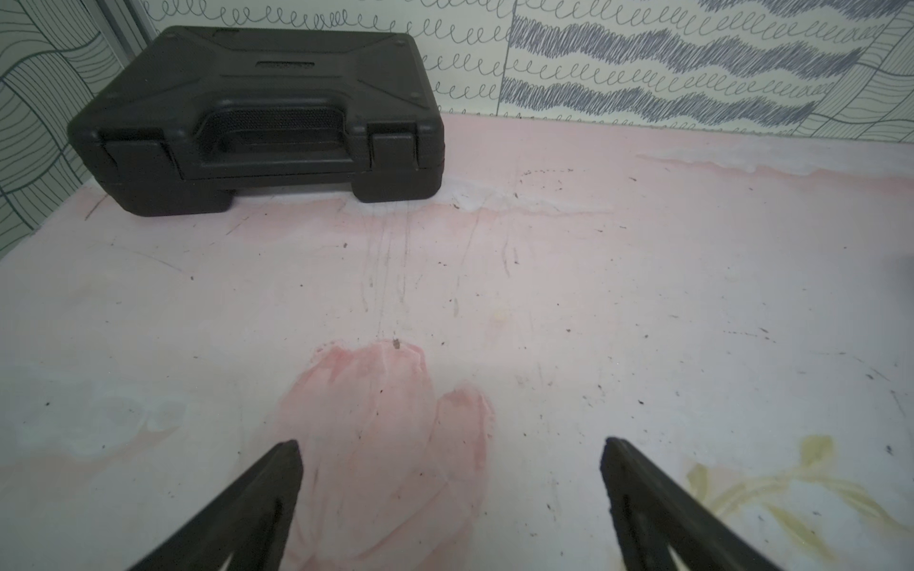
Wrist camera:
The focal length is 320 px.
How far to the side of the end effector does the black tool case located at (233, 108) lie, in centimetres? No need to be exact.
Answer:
About 15 cm left.
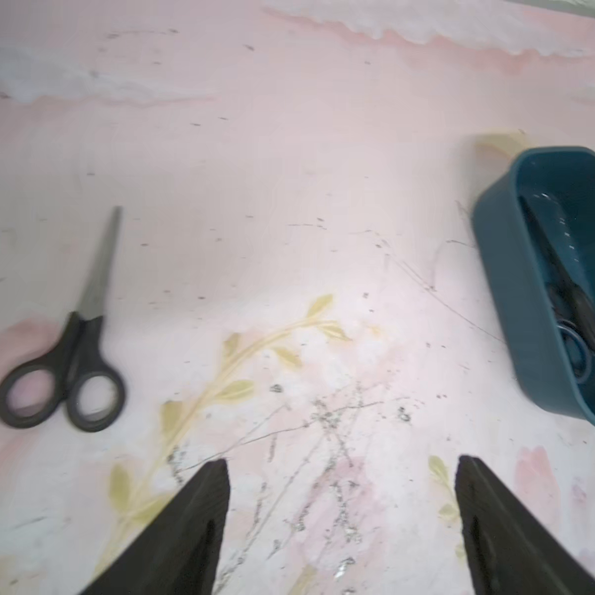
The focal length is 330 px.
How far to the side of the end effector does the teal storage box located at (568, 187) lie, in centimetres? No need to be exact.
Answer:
About 26 cm right.
